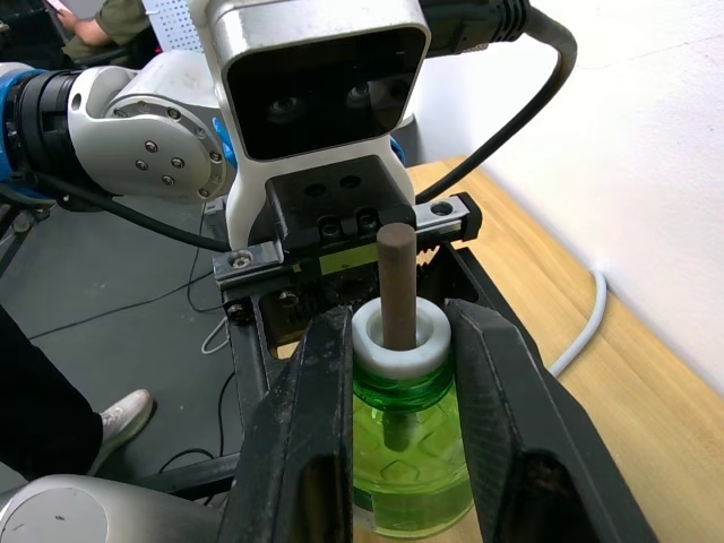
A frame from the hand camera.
the white collar located at x=402, y=363 or the surface at x=470, y=46 in front: the white collar located at x=402, y=363
viewer distance to the surface at x=393, y=113: 113mm
the surface at x=52, y=85 z-depth: 187mm
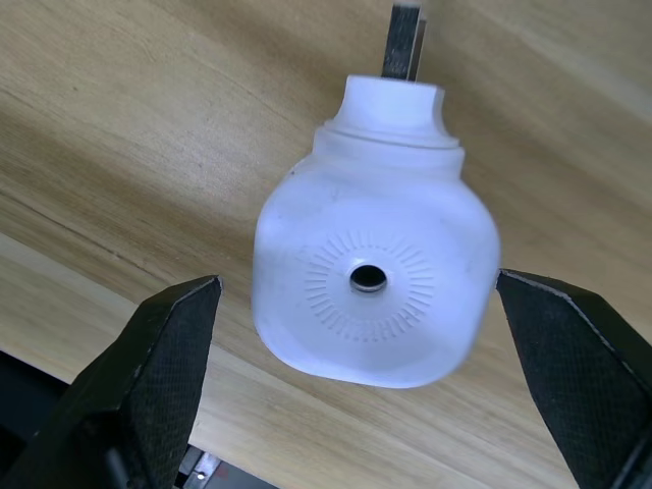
the mosquito repellent heater located at x=376, y=276 or the surface at x=21, y=264 in front: the mosquito repellent heater located at x=376, y=276
viewer distance to the surface at x=170, y=47: 103mm
the surface at x=648, y=196 z-depth: 109mm
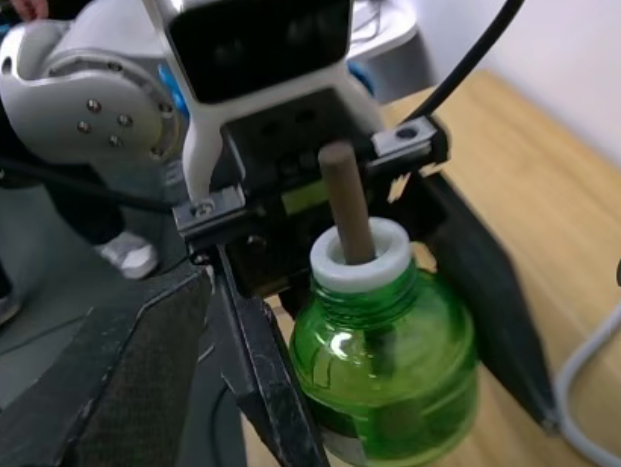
the surface at x=97, y=367 or the green bottle located at x=383, y=364 in front: the surface at x=97, y=367
viewer distance to the surface at x=502, y=88: 561mm
the surface at x=455, y=267 z-depth: 148mm
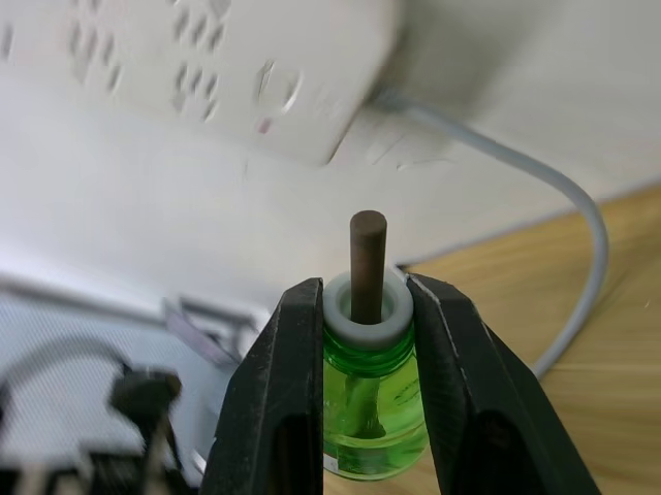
the small green bottle located at x=372, y=407 or the surface at x=155, y=76 in front: the small green bottle located at x=372, y=407
viewer distance to the brown wick located at x=367, y=263: 82mm
the surface at x=590, y=153 z-depth: 224mm
